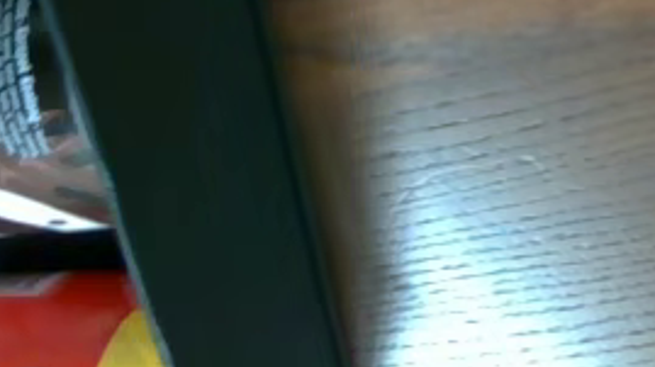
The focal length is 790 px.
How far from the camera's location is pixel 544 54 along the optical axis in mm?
198

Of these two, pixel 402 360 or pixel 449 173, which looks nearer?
pixel 449 173

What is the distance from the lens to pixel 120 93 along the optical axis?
6.19 inches

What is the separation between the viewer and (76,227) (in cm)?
18.8

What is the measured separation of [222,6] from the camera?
197 millimetres

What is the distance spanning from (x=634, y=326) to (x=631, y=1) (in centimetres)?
9.5

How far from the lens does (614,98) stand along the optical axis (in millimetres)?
196

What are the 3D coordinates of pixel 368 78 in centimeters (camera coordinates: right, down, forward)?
(1.2, -2.8, 21.5)

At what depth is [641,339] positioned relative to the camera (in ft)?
0.718

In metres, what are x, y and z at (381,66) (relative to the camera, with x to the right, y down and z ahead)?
(0.015, -0.031, 0.213)

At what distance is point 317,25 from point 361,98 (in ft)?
0.073

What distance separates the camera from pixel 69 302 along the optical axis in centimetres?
21.2

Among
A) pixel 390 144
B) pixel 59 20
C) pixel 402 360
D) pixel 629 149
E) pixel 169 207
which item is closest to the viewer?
pixel 59 20

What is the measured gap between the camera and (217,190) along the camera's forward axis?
0.188 m

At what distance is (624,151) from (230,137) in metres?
0.101

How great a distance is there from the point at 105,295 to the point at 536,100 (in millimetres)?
120

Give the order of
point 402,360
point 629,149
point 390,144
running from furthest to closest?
point 402,360 > point 390,144 > point 629,149

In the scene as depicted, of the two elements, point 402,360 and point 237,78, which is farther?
point 402,360

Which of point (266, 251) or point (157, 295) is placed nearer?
point (157, 295)

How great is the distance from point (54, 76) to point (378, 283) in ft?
0.372

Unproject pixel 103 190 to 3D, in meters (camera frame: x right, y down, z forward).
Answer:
(-0.039, 0.001, 0.154)

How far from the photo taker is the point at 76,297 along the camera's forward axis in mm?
213

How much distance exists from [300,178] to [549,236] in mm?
72
